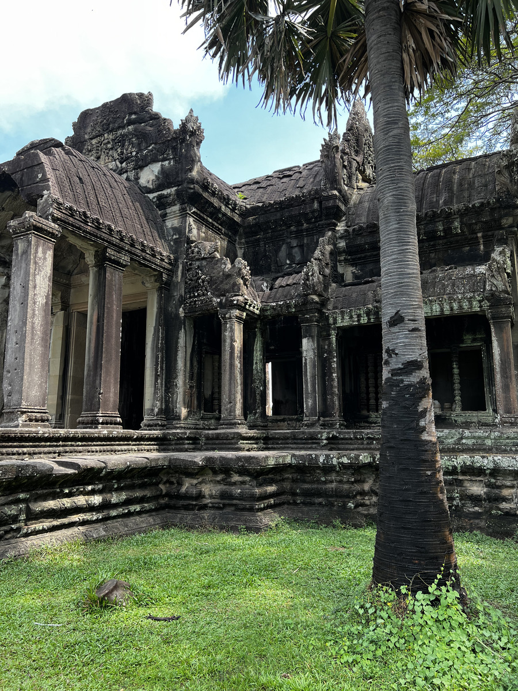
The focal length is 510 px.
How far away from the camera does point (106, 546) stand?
6.00 meters

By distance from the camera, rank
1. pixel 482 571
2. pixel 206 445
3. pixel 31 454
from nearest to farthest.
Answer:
pixel 482 571
pixel 31 454
pixel 206 445

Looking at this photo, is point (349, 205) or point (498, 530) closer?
point (498, 530)

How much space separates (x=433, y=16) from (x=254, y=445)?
653cm

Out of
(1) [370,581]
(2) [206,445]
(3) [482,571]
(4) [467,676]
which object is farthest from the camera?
(2) [206,445]

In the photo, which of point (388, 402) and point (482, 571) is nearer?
point (388, 402)

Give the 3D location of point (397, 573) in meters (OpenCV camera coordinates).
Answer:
(1.00, 1.64, 3.65)

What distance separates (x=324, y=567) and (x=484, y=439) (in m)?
3.75

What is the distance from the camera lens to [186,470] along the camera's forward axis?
7.62 meters

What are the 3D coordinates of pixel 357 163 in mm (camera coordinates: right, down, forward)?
(2326, -4279, 11938)

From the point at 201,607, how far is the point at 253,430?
504 cm

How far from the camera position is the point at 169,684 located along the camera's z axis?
2.86 metres

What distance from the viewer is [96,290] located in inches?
344

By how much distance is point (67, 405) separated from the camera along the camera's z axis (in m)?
11.4

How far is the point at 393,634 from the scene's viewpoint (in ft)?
10.7

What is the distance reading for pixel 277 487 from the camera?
25.4 ft

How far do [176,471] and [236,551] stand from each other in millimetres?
2272

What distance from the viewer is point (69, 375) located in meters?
11.5

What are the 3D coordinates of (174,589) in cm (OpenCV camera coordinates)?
(-74, 212, 441)

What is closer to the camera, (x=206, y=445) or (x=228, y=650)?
(x=228, y=650)

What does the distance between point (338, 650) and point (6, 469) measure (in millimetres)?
3629

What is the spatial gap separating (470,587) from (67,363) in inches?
387

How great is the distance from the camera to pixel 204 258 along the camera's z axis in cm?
987
